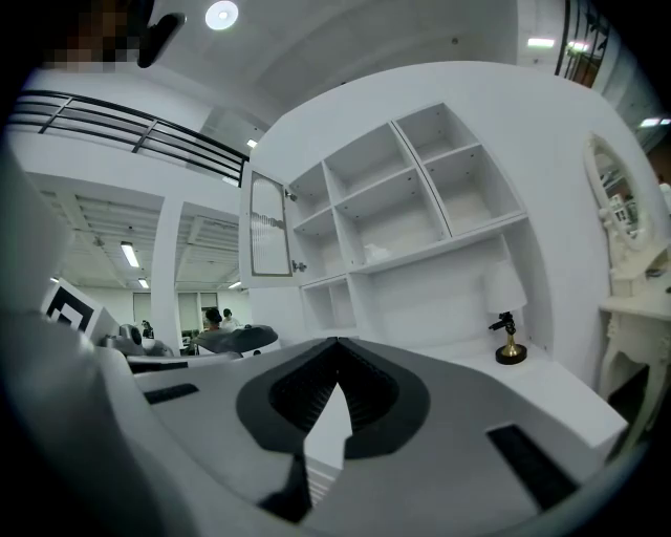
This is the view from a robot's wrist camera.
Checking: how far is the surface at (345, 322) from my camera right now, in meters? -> 0.924 m
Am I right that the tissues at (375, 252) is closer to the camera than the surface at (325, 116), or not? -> yep
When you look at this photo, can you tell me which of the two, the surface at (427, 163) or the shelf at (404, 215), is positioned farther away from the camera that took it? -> the shelf at (404, 215)
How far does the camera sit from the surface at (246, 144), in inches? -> 129.8 in
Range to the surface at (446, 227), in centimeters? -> 47.7 cm
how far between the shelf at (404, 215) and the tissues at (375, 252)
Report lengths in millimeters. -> 319 mm
